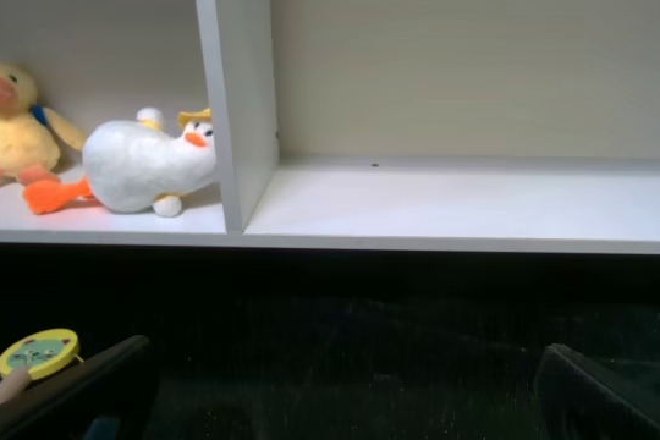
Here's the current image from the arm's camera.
Prompt: A person stands opposite the camera, facing it. Is 'reach left from the goose' the right advice for getting the rattle?
Response: No.

Prompt: If a robot asked for the leftmost of the rattle and the goose picked the rattle, did it make a mistake?
Response: No.

